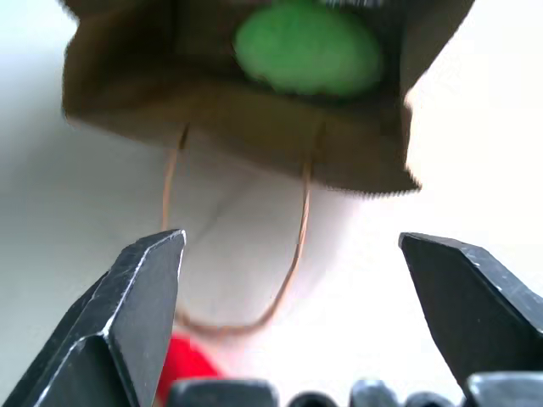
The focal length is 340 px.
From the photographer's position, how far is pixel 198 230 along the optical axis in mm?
170

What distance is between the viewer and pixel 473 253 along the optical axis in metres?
0.07

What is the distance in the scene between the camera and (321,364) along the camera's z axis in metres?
0.14

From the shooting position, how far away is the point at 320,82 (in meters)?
0.20

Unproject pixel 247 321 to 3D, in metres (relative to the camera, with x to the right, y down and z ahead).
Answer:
(-0.009, 0.054, 0.151)

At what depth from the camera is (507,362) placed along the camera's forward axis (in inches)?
2.39

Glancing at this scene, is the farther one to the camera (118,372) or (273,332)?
(273,332)

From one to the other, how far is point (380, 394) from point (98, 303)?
53 mm

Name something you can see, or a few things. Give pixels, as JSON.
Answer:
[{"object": "green plush", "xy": [306, 50]}]

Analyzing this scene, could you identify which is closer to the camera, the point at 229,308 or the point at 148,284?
the point at 148,284

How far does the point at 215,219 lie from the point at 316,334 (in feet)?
0.24

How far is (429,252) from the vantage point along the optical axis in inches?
3.45

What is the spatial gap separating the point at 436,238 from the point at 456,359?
0.03m

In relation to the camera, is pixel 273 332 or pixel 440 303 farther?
pixel 273 332

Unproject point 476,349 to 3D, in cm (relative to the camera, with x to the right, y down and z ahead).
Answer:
(4.3, 3.0, 6.8)

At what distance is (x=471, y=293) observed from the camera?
0.229ft

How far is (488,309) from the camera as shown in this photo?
65 mm

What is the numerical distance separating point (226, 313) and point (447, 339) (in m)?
0.10
